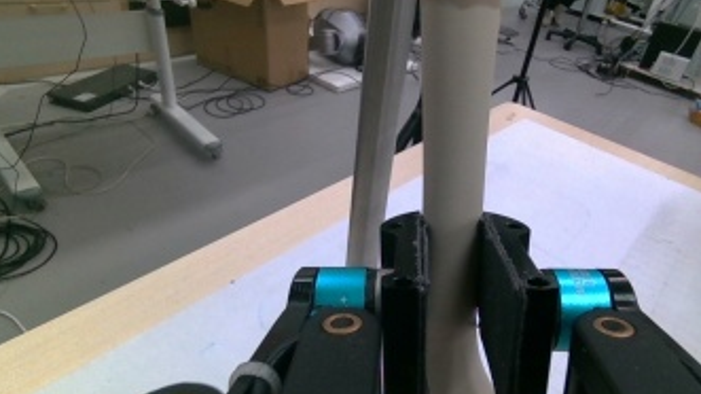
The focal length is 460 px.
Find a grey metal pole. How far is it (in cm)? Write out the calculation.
Pixel: (382, 113)
Endpoints: (359, 118), (397, 123)
Size in the image = sqrt((397 - 359)^2 + (123 - 118)^2) = 38 px
True size ≈ 1.7 cm
Distance = focal length * true size / size in the image = 460 * 1.7 / 38 = 20.6 cm
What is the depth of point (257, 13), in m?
2.074
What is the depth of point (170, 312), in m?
0.375
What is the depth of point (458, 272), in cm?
10.7
